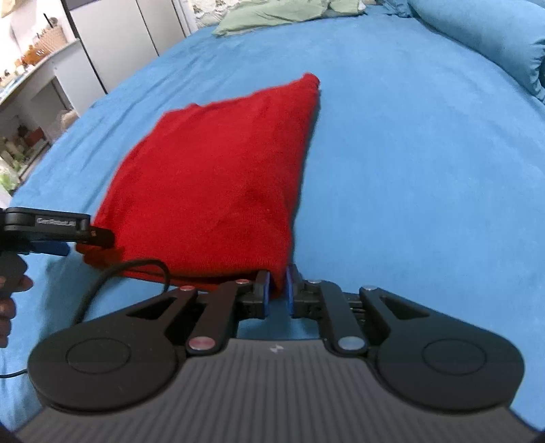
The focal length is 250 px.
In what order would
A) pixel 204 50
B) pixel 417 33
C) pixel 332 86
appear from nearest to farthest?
1. pixel 332 86
2. pixel 417 33
3. pixel 204 50

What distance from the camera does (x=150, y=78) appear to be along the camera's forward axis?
651mm

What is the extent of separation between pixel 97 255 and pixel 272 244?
184 mm

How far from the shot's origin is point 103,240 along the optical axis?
0.625 feet

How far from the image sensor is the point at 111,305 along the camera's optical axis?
7.46 inches

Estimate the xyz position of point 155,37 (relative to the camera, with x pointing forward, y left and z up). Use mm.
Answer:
(1062, 690, 1007)

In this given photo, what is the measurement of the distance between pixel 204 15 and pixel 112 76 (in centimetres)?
67.6

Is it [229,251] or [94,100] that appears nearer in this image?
[229,251]

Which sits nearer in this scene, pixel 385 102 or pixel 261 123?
pixel 261 123

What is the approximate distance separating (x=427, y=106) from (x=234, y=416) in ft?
1.251

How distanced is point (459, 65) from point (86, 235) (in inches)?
26.64

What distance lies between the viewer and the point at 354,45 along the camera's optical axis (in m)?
0.496

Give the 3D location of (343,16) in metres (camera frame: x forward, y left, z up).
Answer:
(0.753, -0.262, 0.781)

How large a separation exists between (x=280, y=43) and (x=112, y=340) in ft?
2.470

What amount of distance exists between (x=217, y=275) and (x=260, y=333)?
45 mm

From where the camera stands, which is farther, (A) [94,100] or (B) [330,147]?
(A) [94,100]

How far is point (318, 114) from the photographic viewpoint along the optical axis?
308 millimetres

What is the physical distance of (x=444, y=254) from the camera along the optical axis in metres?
0.163

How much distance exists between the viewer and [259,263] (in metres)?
0.147

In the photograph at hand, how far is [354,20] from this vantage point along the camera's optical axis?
0.711 m

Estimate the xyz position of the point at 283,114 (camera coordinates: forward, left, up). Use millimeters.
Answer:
(241, -7, 101)

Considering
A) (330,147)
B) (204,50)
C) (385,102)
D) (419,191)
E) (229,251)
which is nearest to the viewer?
(229,251)

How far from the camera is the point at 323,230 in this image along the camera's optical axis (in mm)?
200
